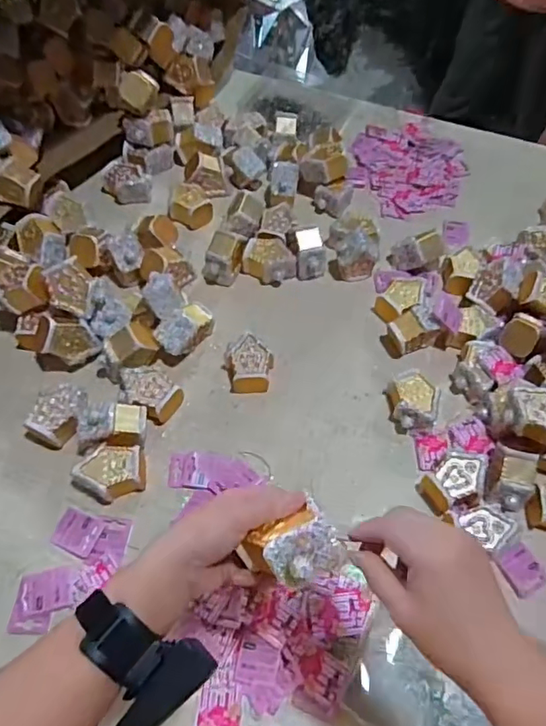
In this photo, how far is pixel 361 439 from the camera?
708 mm

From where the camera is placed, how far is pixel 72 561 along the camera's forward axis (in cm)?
62.9

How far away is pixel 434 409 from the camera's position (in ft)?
2.264

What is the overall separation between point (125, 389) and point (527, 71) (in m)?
1.457

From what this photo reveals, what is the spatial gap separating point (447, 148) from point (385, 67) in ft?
5.376

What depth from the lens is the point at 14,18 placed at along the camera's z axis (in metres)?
0.813

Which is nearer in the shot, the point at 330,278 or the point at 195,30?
the point at 330,278

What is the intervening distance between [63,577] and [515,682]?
51.2 cm

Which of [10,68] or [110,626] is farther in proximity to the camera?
[10,68]

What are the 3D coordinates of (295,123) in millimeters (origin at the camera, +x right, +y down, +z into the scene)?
(44, -463, 997)

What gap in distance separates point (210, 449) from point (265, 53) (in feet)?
5.770

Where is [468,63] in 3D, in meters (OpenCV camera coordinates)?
(0.607, -0.928, 1.573)

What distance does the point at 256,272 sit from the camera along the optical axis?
2.804 feet

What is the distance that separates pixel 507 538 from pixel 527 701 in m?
0.356

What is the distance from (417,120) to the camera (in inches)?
42.82

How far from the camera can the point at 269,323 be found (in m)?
0.824

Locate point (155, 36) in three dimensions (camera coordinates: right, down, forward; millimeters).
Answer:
(-202, -565, 911)

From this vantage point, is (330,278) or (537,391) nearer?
(537,391)

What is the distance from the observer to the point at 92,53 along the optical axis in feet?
2.926

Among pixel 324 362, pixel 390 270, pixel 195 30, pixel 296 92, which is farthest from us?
pixel 296 92

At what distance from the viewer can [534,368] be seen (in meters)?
0.721

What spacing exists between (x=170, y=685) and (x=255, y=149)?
2.843 ft

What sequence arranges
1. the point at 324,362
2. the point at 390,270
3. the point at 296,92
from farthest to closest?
the point at 296,92
the point at 390,270
the point at 324,362
